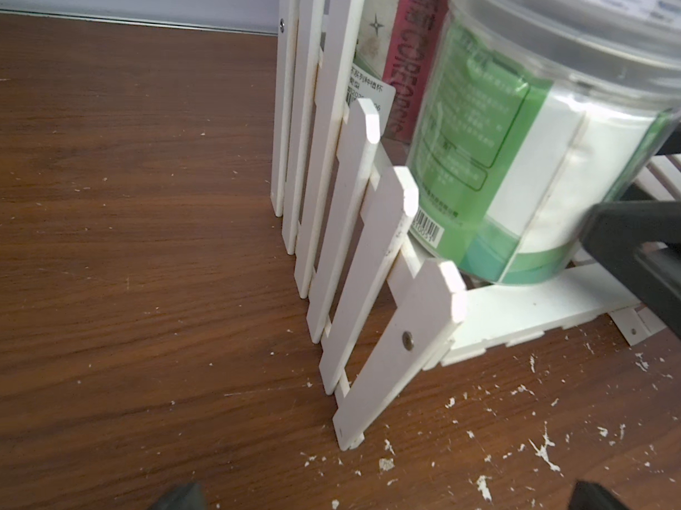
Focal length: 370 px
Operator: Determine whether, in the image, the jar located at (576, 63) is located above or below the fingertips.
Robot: Above.
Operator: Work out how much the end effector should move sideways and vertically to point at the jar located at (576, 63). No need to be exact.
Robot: 5 cm right, 9 cm up.
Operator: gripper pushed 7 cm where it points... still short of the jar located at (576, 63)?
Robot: No.
